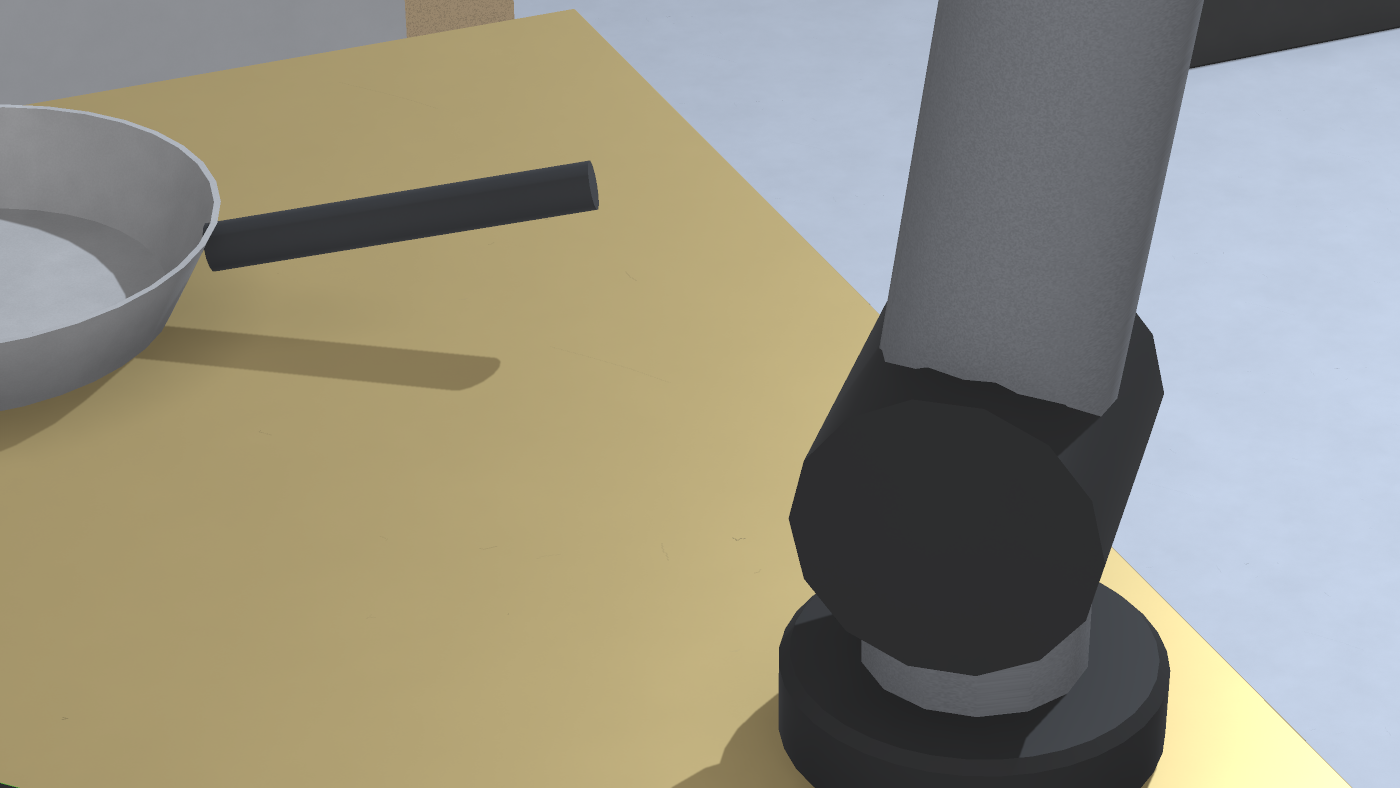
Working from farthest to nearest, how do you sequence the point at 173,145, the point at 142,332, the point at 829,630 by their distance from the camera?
the point at 173,145 → the point at 142,332 → the point at 829,630

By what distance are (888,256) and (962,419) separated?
196.8cm

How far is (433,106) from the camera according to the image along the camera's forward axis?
1.622 metres

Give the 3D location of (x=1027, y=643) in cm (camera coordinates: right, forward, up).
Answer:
(10.8, 106.7, -8.2)

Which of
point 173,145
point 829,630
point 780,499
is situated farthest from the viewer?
point 173,145

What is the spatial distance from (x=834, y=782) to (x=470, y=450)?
0.925ft

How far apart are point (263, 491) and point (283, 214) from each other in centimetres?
15.6

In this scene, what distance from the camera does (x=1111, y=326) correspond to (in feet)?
3.425

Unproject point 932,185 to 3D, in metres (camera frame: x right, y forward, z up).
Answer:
(0.074, 1.028, 0.066)

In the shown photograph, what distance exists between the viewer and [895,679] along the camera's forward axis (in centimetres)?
111.7

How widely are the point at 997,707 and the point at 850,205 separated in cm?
199.7

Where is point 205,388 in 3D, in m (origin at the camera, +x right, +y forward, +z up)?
(-0.211, 1.378, 0.002)

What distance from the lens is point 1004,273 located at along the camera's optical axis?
1.022 metres

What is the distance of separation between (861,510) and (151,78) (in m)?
1.065

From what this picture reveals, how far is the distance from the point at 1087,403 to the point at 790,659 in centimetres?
15.5

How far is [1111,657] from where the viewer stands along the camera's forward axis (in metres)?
1.139

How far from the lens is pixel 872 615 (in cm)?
107.9

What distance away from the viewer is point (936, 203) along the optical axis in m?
1.027

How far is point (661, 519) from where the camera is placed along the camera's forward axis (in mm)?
1285

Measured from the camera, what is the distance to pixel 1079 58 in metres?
0.979

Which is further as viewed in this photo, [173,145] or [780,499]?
[173,145]

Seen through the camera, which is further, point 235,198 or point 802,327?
point 235,198

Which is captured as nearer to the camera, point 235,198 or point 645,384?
point 645,384
